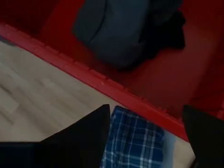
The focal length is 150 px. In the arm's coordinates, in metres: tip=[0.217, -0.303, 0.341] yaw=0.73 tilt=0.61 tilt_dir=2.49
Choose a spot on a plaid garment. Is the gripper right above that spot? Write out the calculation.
Plaid garment: at (132, 137)
Where the gripper would land: (150, 115)
Offset right in the image ~ -0.045 m
Offset up in the image ~ -0.046 m
Image right, in the arm's axes = (cos(yaw), sin(yaw)) = (cos(0.73), sin(0.73)) = (0.745, 0.667)
Image up, in the arm's axes = (-sin(yaw), cos(yaw)) = (-0.667, 0.745)
Move = offset right * image right + offset up * image up = -0.045 * (0.745, 0.667) + (-0.046) * (-0.667, 0.745) = (-0.003, -0.064) m
Goal = tip + move = (0.217, -0.303) + (-0.003, -0.064) = (0.214, -0.367) m
Distance to move = sqrt((-0.003)**2 + (-0.064)**2) = 0.064 m
Lined up (within 0.02 m)? 0.064 >= 0.02, so no
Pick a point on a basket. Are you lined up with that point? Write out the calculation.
Basket: at (188, 65)
Where the gripper would land: (150, 115)
Offset right in the image ~ 0.109 m
Offset up in the image ~ 0.151 m
Image right, in the arm's axes = (cos(yaw), sin(yaw)) = (cos(0.73), sin(0.73)) = (0.745, 0.667)
Image up, in the arm's axes = (-sin(yaw), cos(yaw)) = (-0.667, 0.745)
Move = offset right * image right + offset up * image up = 0.109 * (0.745, 0.667) + 0.151 * (-0.667, 0.745) = (-0.020, 0.185) m
Goal = tip + move = (0.217, -0.303) + (-0.020, 0.185) = (0.197, -0.118) m
Distance to move = sqrt((-0.020)**2 + 0.185**2) = 0.186 m
Lined up (within 0.02 m)? 0.186 >= 0.02, so no
